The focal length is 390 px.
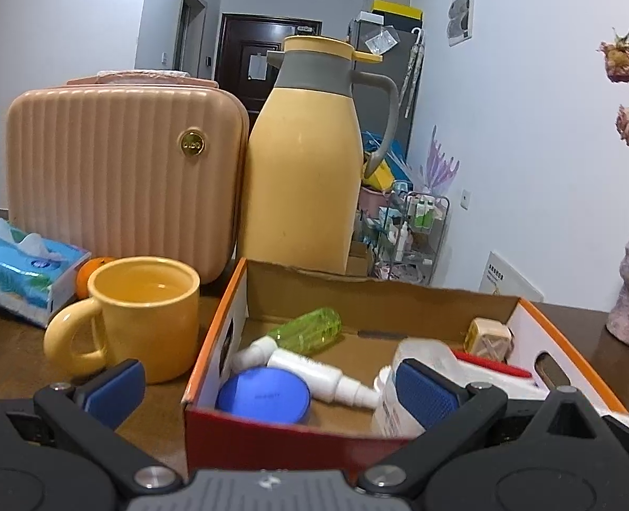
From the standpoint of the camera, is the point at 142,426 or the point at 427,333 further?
the point at 427,333

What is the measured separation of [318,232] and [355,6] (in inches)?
177.77

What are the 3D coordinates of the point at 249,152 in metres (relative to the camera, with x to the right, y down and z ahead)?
(-0.071, -0.114, 0.422)

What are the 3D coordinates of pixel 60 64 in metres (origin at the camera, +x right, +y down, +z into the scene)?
(-1.744, -1.383, 2.114)

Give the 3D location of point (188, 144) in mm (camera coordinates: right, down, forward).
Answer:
(-129, -116, 384)

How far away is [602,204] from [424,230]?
1.118 meters

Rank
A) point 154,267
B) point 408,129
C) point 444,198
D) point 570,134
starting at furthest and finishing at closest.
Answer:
1. point 408,129
2. point 444,198
3. point 570,134
4. point 154,267

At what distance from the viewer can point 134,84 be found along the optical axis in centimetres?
39.3

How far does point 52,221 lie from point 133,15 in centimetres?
243.7

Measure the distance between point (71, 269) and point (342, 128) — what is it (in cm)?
32.4

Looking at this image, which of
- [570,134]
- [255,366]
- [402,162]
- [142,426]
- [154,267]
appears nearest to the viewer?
[142,426]

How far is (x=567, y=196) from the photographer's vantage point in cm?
104.9

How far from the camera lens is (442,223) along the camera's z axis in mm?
2009

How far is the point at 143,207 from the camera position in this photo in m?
0.404

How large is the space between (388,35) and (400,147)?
87.4 cm

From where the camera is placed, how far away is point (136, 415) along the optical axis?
255 mm

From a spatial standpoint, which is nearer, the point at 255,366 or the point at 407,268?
the point at 255,366

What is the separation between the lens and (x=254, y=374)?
0.281 m

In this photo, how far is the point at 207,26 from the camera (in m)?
3.654

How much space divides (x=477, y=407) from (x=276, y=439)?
135mm

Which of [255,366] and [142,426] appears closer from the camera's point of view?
[142,426]

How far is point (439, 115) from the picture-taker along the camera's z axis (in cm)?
225.3

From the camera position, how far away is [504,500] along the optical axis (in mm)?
50
